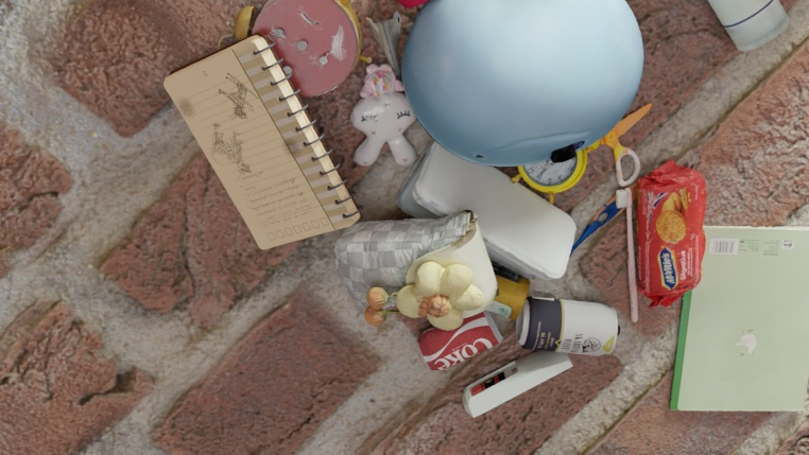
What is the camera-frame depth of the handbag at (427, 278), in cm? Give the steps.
Edges: (338, 270), (494, 270)
Real size parallel to the image plane ≈ 17.0 cm
Apparent size = 494 - 338 = 156 px
Focal length ≈ 970 px
Depth = focal length × real size / apparent size = 970 × 17.0 / 156 = 105.7 cm
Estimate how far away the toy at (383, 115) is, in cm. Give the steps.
Edges: (369, 63), (370, 165)
Real size parallel to the image plane ≈ 11.5 cm
Apparent size = √((370 - 369)² + (165 - 63)²) = 102 px
Depth = focal length × real size / apparent size = 970 × 11.5 / 102 = 109.4 cm
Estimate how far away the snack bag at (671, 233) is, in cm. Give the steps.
Edges: (669, 160), (669, 305)
Real size parallel to the image plane ≈ 17.2 cm
Apparent size = 305 - 160 = 145 px
Depth = focal length × real size / apparent size = 970 × 17.2 / 145 = 115.1 cm
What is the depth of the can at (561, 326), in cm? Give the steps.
Edges: (516, 322), (619, 330)
Real size parallel to the image plane ≈ 12.6 cm
Apparent size = √((619 - 516)² + (330 - 322)²) = 103 px
Depth = focal length × real size / apparent size = 970 × 12.6 / 103 = 118.7 cm
